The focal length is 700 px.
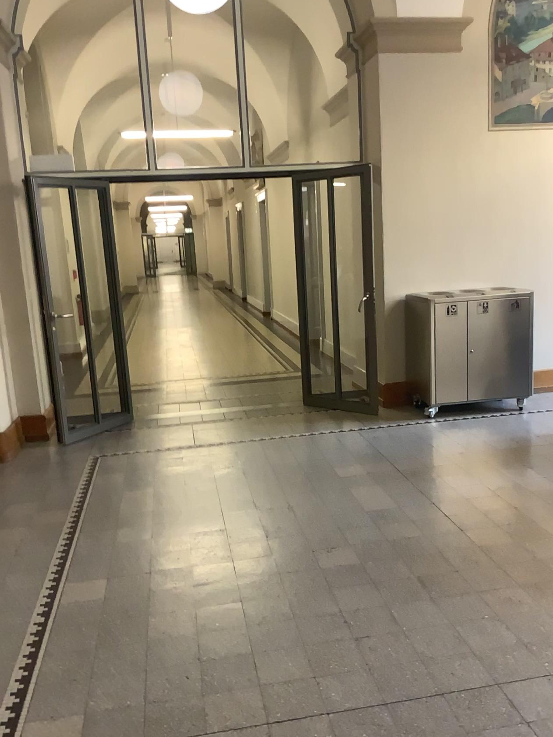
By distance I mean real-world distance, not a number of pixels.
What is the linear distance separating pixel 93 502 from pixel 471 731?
2.77 metres

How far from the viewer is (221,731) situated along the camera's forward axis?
88.1 inches

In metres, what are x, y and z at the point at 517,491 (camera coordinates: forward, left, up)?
(4.05, -1.41, -0.72)

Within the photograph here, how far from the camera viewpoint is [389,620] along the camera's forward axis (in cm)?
280

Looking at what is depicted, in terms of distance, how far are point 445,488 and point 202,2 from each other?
10.8 feet

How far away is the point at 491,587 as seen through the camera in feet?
9.84

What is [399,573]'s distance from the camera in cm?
318

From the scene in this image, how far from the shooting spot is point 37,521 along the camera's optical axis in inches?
160

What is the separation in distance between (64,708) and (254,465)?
2.49m

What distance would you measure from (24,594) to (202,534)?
0.93 m

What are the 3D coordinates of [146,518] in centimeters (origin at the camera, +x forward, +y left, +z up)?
(400, 74, -86)

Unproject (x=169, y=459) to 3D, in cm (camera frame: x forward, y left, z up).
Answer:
(499, 76, -65)

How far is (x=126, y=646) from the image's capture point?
2.74 m

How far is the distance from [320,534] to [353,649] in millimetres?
1066

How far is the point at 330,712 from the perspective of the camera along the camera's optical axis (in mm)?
2294

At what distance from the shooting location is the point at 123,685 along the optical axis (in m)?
2.50

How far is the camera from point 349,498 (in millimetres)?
4128
